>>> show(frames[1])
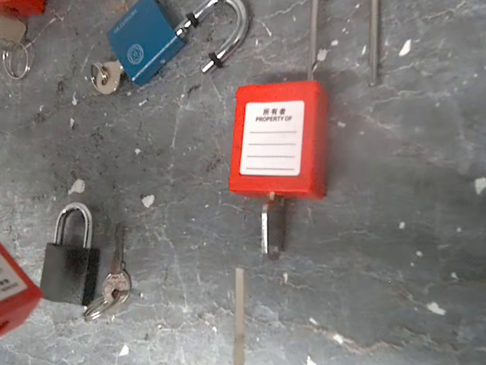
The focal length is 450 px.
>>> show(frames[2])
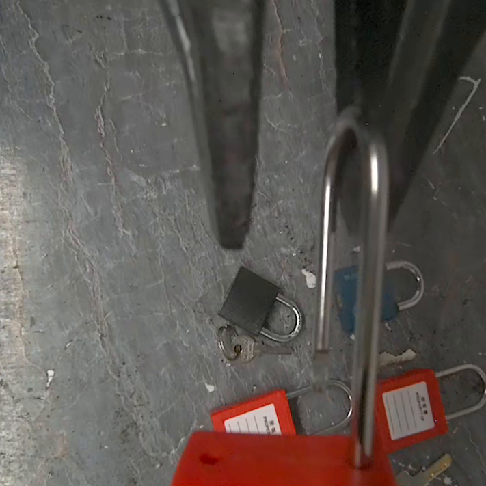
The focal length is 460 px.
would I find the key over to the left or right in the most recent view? right
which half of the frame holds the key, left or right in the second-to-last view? left
